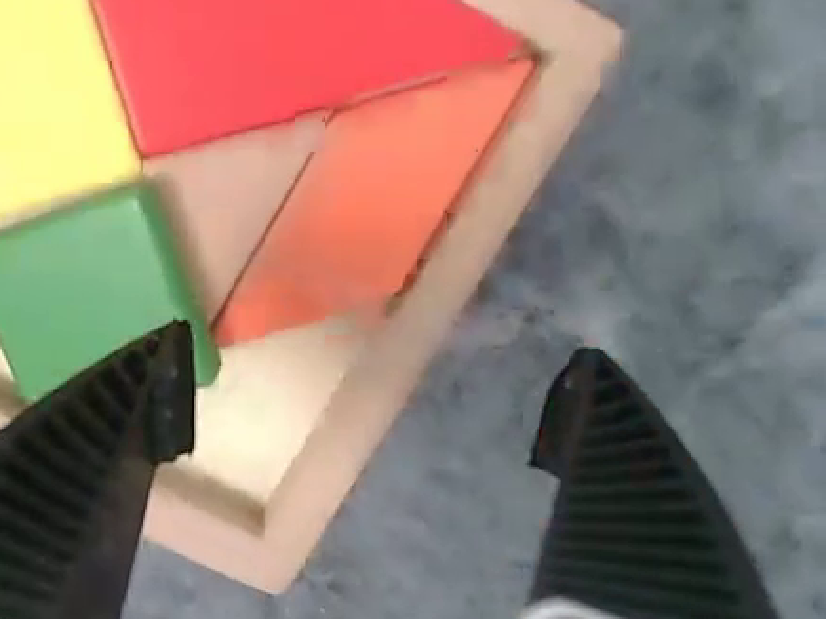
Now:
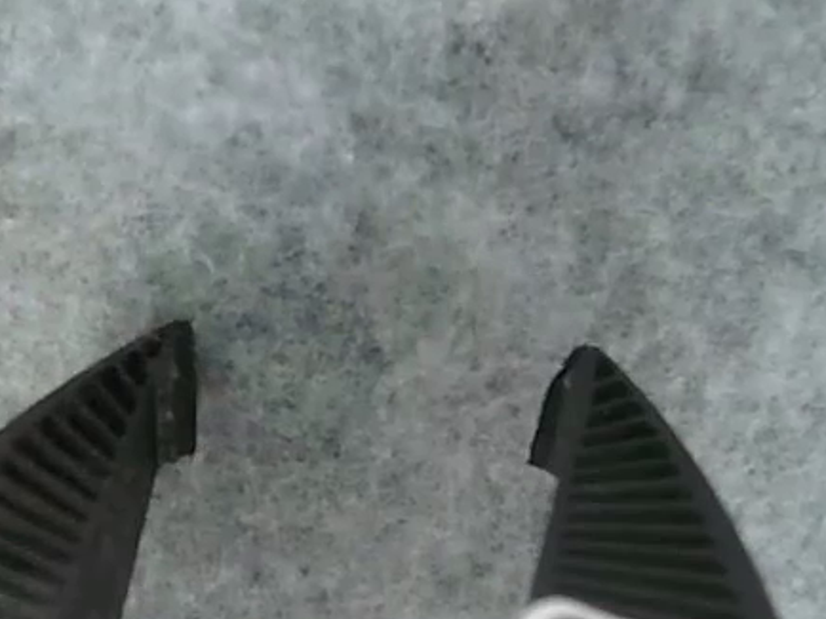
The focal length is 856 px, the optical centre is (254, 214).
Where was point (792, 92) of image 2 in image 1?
out of view
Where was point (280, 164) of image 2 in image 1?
hidden
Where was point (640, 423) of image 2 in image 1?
on the gripper
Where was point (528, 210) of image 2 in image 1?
out of view
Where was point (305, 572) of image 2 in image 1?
out of view
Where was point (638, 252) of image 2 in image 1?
out of view
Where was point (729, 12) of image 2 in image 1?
out of view
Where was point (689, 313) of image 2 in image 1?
out of view
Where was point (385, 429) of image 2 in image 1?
out of view
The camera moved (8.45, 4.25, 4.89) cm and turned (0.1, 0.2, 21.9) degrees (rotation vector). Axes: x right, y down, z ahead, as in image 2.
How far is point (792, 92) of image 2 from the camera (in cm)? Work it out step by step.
In image 1: out of view, so can't triangulate
Estimated depth ≈ 13.2 cm
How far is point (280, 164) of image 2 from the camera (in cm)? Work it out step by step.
In image 1: hidden, so can't triangulate
Estimated depth ≈ 12.2 cm
